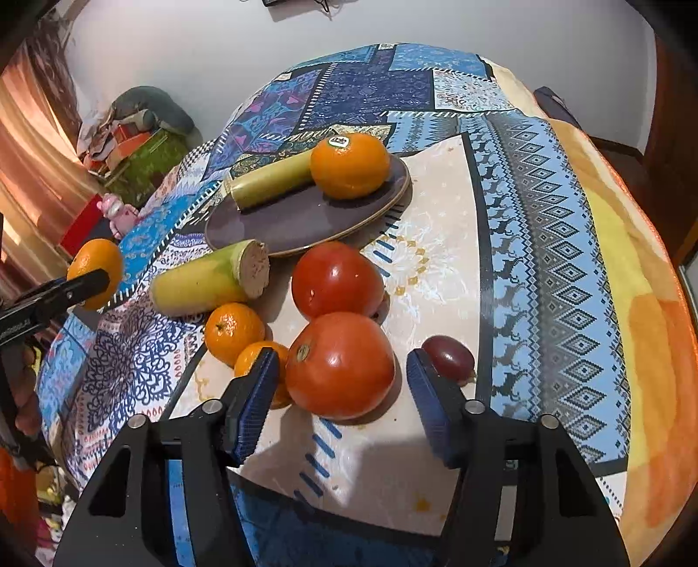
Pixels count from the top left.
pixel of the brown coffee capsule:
no brown coffee capsule in this image
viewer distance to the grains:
no grains in this image
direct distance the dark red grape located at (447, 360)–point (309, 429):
7.2 centimeters
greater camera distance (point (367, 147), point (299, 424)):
point (367, 147)
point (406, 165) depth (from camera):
22.0 centimeters
